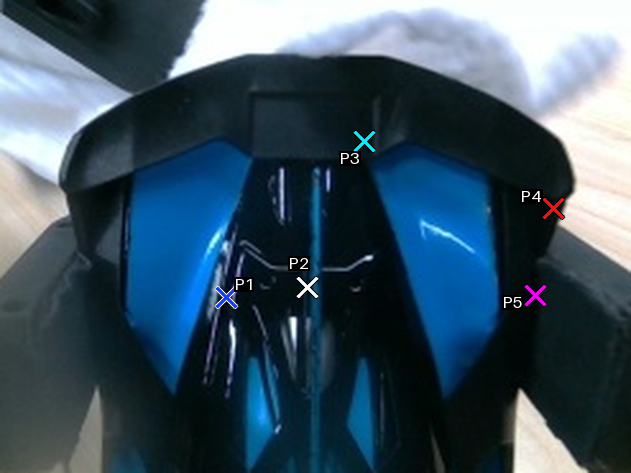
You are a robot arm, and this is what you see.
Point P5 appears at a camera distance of three inches.
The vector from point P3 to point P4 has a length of one inch.
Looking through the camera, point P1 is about three inches away.
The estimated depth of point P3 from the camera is three inches.
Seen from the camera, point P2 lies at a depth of three inches.
